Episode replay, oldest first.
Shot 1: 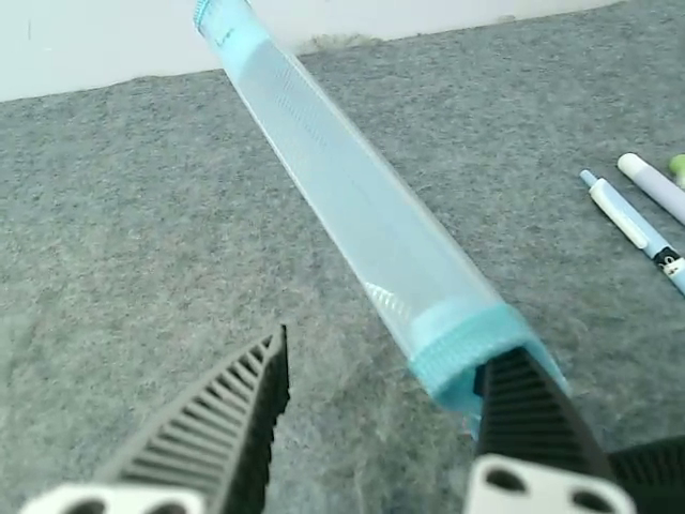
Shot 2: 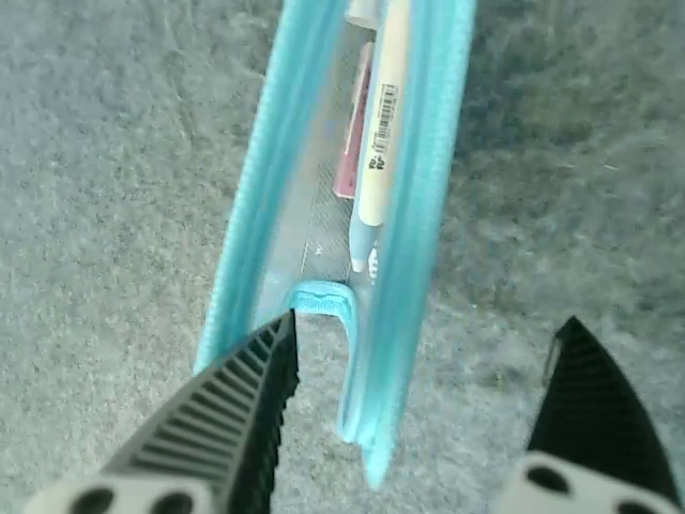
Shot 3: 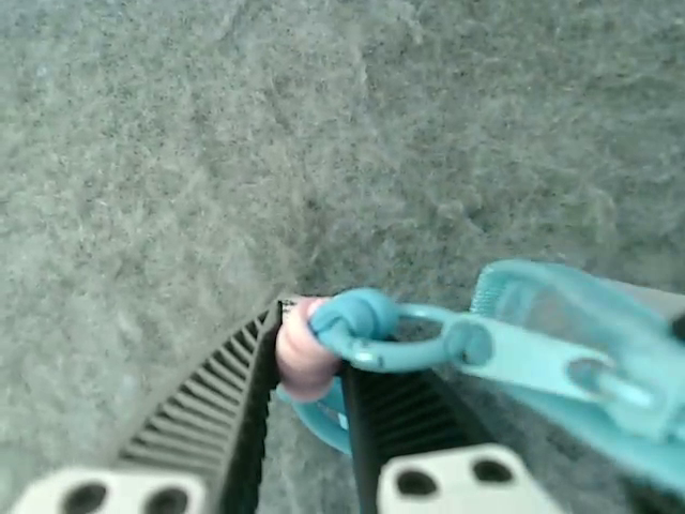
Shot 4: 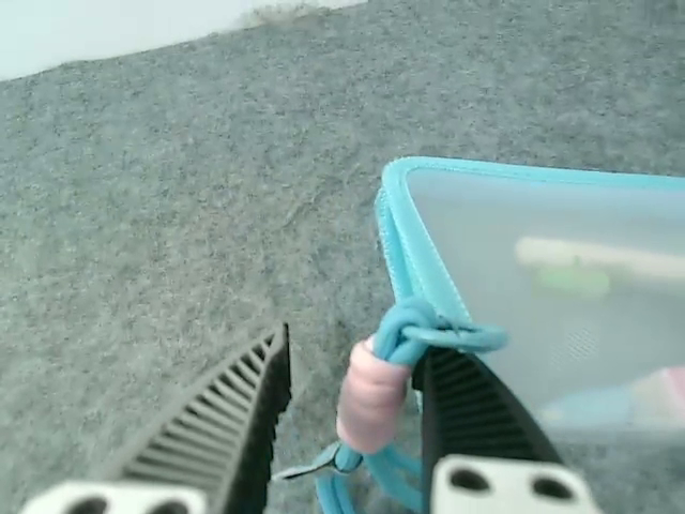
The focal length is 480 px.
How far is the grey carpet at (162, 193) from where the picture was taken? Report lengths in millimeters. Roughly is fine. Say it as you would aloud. Two hundred eighty-six millimetres.
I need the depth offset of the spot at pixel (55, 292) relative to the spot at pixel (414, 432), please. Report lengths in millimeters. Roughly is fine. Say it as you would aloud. Fifty-four millimetres.
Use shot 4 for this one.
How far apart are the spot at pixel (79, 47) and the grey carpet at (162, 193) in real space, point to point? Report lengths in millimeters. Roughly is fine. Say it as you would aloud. One hundred sixty-five millimetres.
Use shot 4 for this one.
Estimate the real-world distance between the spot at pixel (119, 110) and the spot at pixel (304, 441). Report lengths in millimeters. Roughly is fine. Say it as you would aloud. Two hundred fifty-nine millimetres.
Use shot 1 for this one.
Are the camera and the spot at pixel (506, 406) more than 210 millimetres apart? No.
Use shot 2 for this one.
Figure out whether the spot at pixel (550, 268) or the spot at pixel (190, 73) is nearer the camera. The spot at pixel (550, 268).
